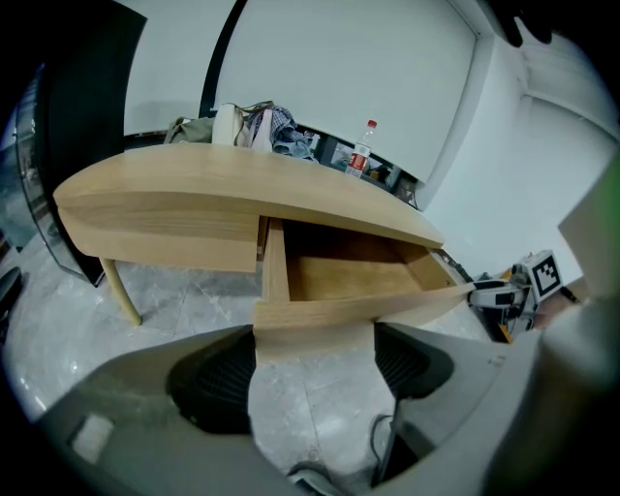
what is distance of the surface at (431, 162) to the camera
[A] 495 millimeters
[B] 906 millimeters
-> [B]
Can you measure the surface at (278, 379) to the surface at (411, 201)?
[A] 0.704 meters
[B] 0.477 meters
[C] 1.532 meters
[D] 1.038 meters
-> [C]
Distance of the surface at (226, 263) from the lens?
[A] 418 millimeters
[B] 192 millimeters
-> [B]
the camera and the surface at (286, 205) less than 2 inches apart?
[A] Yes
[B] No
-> [B]
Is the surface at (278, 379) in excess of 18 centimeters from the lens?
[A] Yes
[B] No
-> [A]
